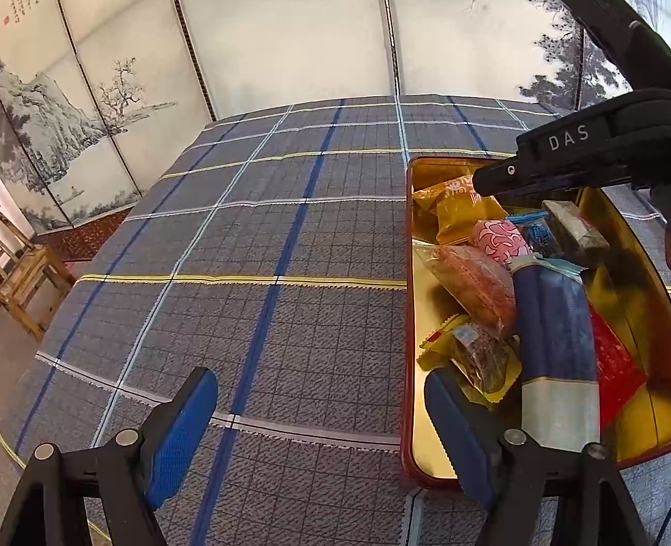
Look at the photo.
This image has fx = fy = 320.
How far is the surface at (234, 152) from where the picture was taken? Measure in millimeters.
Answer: 448 millimeters.
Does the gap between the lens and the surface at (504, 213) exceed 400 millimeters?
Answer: No.
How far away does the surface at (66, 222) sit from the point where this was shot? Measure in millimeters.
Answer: 1148 millimeters.
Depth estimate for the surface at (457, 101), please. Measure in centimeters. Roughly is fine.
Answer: 51 centimeters.
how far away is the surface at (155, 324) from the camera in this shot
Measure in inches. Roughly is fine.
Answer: 9 inches.
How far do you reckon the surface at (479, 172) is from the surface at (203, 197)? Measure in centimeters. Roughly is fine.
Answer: 31 centimeters.
